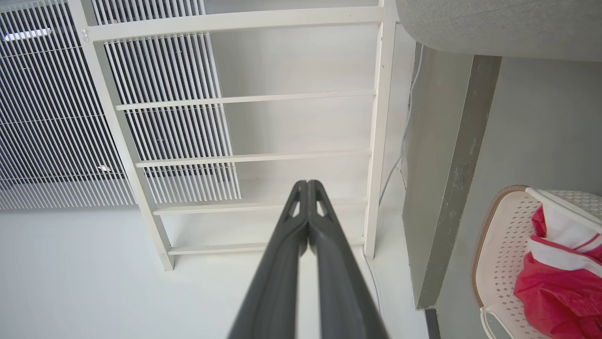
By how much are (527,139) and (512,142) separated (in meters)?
0.04

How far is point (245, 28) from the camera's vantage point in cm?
63.4

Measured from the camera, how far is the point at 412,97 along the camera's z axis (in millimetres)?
857

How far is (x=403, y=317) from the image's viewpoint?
0.87 m

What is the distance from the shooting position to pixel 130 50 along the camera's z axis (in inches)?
27.60

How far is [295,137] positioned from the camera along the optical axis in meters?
1.01

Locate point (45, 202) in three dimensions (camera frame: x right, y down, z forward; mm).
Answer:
(-1294, 179, 1088)

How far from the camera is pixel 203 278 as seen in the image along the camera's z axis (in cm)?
96.6

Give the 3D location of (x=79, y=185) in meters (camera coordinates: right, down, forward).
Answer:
(-1.058, 0.086, 1.053)

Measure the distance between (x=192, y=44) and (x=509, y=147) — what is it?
910mm

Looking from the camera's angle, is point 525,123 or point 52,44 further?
point 52,44

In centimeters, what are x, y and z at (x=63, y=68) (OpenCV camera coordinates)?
(-87.2, -35.9, 79.0)

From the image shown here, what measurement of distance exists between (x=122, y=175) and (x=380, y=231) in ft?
3.88

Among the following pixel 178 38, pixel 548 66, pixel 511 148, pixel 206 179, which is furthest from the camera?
pixel 206 179

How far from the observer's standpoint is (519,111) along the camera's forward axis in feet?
1.61

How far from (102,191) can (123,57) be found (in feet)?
2.38

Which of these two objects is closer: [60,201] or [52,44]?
[52,44]

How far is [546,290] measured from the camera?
0.36 m

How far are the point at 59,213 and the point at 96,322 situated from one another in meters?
0.59

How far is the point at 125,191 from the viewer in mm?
1081

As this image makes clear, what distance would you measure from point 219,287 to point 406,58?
1169mm

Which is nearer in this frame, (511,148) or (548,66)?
(548,66)

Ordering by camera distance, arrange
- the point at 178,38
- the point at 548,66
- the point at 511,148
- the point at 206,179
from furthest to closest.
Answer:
the point at 206,179 > the point at 178,38 > the point at 511,148 > the point at 548,66
